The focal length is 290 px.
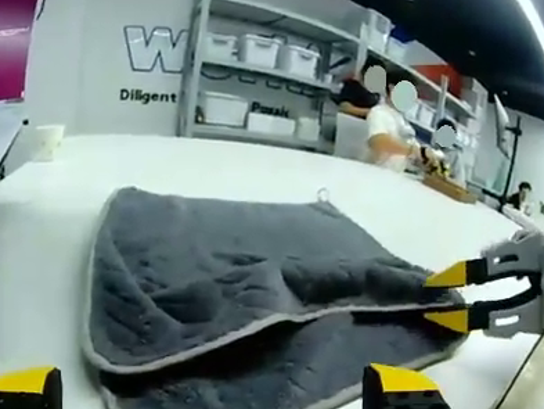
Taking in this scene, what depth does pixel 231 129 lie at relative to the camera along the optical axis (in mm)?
2393

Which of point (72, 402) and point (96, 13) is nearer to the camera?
point (72, 402)

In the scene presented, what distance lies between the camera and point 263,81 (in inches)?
112.45

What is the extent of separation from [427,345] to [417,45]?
473.6cm

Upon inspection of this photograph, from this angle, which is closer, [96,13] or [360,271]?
[360,271]

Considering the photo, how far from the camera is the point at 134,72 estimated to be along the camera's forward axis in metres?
2.29

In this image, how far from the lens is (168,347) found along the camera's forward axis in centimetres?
14.9

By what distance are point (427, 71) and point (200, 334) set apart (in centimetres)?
488.5

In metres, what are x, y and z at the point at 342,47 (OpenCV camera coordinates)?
(0.867, -1.756, 2.912)

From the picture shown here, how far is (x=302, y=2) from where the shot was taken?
2.66 meters

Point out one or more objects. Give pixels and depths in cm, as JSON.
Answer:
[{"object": "white round table", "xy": [39, 257], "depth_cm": 21.4}]

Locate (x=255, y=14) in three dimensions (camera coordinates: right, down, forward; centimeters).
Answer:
(-5.2, -170.5, 223.6)

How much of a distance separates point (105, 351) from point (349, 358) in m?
0.17

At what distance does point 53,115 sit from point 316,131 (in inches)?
96.64

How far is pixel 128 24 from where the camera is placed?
2081mm

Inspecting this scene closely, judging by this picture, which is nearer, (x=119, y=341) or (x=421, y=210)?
(x=119, y=341)

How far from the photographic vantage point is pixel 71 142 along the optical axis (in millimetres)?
791

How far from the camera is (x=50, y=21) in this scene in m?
1.59
